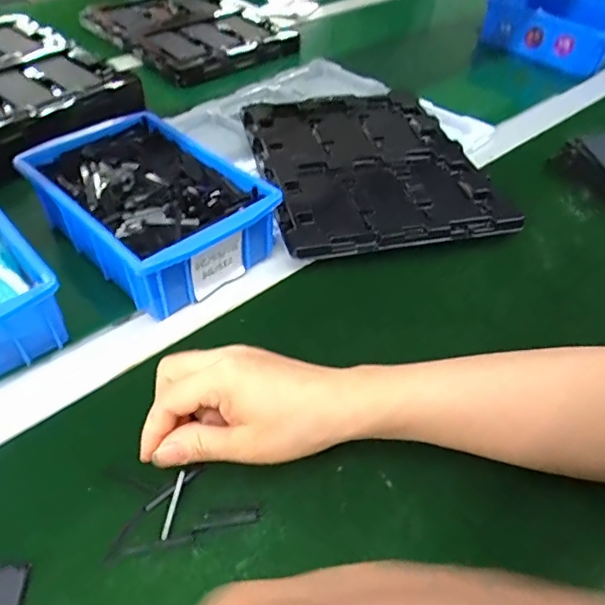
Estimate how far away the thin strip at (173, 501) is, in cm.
30.1
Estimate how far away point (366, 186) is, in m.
0.542
